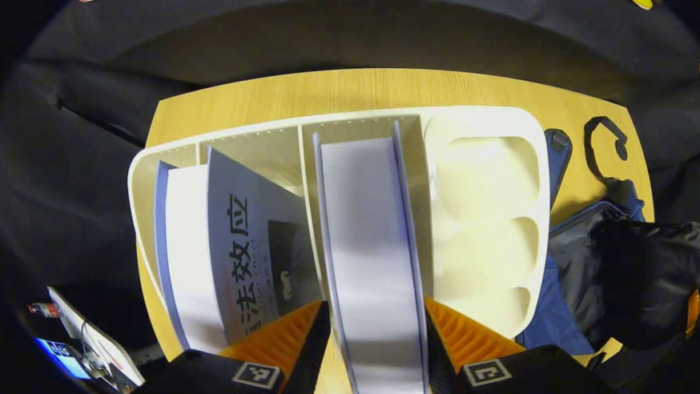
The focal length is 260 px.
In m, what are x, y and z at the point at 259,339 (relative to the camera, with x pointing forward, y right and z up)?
(0.096, -0.044, -0.075)

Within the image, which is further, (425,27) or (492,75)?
(492,75)

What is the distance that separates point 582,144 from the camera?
1.047 ft

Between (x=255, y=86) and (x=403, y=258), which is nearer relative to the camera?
(x=403, y=258)

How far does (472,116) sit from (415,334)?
15.5 centimetres

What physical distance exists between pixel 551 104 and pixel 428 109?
395 mm

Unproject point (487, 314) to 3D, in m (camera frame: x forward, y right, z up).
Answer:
(0.174, 0.115, -0.116)

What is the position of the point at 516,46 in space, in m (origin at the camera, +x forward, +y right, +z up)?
(0.248, 0.237, 0.256)

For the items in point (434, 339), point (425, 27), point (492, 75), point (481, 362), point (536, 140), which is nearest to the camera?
point (481, 362)

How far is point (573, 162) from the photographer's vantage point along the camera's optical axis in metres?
0.316

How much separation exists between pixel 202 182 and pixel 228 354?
0.283 ft

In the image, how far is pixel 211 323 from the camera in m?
0.089

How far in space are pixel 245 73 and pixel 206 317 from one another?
16.10 inches

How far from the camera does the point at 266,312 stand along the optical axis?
0.132 m

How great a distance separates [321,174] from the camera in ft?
0.367

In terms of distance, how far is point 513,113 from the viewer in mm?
147

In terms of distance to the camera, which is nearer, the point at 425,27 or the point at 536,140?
the point at 536,140

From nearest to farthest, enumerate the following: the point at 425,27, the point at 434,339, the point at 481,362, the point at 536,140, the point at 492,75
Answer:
1. the point at 481,362
2. the point at 434,339
3. the point at 536,140
4. the point at 425,27
5. the point at 492,75

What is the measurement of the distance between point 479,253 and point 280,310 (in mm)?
151

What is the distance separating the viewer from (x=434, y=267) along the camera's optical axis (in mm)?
164

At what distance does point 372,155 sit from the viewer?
0.367ft

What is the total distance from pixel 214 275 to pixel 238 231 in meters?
0.033

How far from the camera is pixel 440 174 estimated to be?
0.159 meters
